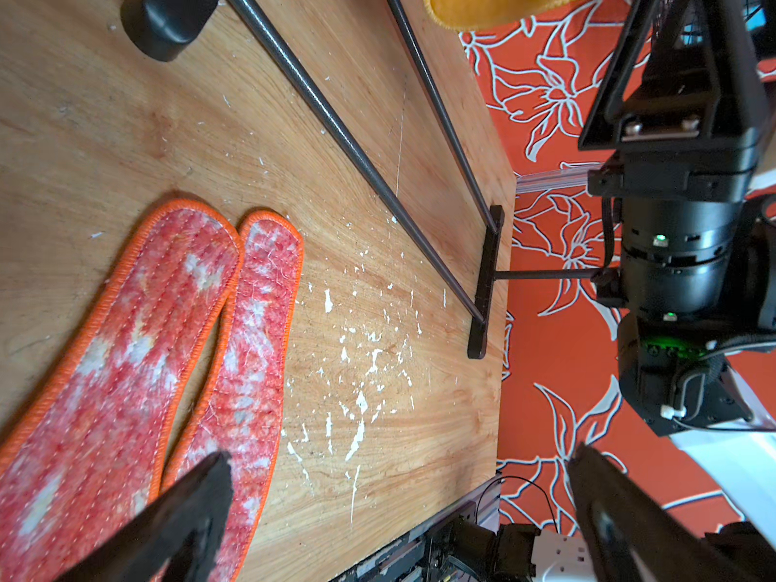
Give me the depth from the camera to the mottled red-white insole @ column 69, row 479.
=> ~14.9cm
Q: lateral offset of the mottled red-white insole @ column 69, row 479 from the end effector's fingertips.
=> Left: 14.6cm
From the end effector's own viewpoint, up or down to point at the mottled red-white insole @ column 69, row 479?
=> Down
